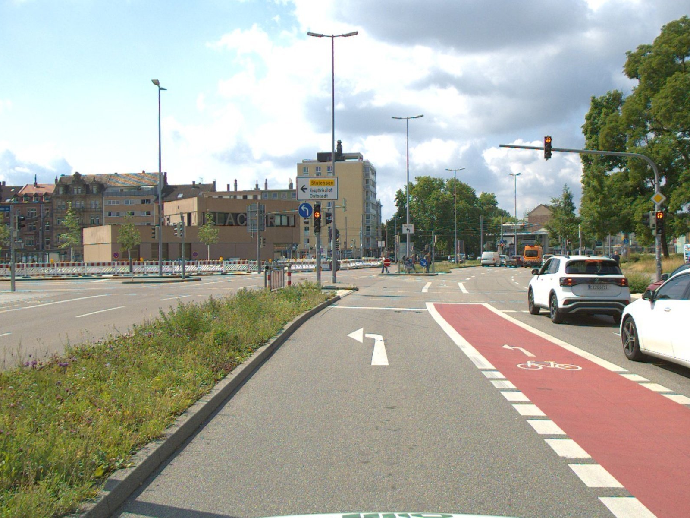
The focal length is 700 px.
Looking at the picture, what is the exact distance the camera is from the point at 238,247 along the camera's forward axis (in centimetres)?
7712

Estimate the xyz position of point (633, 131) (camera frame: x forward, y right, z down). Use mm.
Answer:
(58509, 24472, -10347)

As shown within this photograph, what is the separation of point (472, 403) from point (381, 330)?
7040 mm

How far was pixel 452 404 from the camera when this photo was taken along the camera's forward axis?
7.27 m

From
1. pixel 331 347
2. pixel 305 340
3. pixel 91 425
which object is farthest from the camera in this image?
pixel 305 340

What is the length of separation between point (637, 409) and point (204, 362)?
16.1ft

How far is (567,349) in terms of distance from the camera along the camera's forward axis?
38.5 ft

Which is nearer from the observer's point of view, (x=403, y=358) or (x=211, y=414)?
(x=211, y=414)

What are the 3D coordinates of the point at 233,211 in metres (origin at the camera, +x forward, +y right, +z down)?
(76.77, -12.27, -4.99)

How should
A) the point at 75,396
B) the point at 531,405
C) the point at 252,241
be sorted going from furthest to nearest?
the point at 252,241
the point at 531,405
the point at 75,396

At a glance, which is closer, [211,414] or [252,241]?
[211,414]

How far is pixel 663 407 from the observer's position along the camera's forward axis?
7130 millimetres

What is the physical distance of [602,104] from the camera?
217 ft

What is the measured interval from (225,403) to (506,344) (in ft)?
21.2

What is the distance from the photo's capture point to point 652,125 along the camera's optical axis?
223ft

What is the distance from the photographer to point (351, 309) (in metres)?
19.7

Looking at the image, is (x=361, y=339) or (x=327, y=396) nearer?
(x=327, y=396)

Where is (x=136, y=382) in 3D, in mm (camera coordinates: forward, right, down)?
(6520, -1939, 1092)

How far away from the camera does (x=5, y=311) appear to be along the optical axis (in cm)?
1994

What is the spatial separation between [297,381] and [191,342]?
1940mm

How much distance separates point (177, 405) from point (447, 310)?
14.1 m

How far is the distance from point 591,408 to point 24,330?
38.8 ft

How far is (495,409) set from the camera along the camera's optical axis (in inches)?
278
